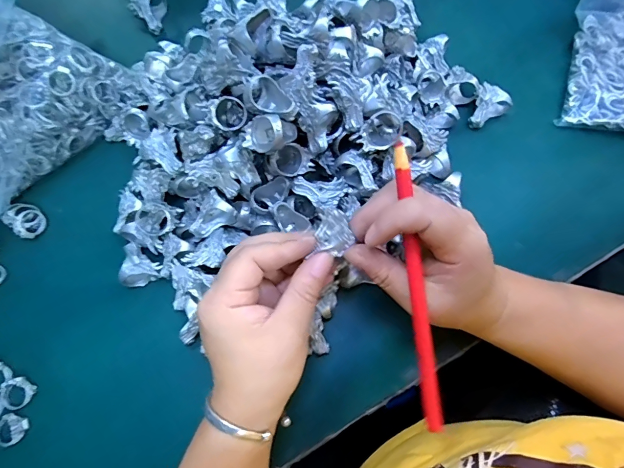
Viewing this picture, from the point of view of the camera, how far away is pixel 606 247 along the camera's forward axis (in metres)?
0.309

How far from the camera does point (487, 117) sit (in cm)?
35.3

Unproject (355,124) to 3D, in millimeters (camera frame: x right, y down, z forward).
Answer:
(31, -79, 277)

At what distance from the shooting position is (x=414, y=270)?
8.75 inches

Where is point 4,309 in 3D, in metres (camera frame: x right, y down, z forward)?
(-0.251, 0.062, 0.313)

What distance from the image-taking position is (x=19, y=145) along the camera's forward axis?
31.0 cm

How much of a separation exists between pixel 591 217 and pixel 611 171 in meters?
0.050

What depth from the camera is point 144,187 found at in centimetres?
30.6

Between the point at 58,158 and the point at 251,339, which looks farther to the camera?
the point at 58,158

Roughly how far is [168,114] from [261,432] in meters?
0.246

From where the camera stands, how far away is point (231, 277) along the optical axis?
0.219 metres

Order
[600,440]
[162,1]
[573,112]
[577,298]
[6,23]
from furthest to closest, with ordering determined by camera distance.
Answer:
[162,1]
[573,112]
[6,23]
[577,298]
[600,440]

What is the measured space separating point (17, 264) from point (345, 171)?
286mm

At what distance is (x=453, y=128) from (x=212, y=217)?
22.7 centimetres

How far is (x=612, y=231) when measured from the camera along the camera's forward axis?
0.316 metres

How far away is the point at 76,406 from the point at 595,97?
0.506 meters

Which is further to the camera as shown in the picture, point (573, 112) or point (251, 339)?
point (573, 112)

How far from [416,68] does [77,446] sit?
419mm

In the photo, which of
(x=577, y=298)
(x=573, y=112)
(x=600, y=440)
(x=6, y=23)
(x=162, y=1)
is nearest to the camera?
(x=600, y=440)

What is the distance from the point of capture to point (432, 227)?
0.661 feet

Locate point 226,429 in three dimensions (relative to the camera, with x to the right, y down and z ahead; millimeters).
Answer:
(-49, 112, 221)

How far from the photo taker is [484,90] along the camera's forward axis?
0.346m

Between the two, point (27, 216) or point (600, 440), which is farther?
point (27, 216)
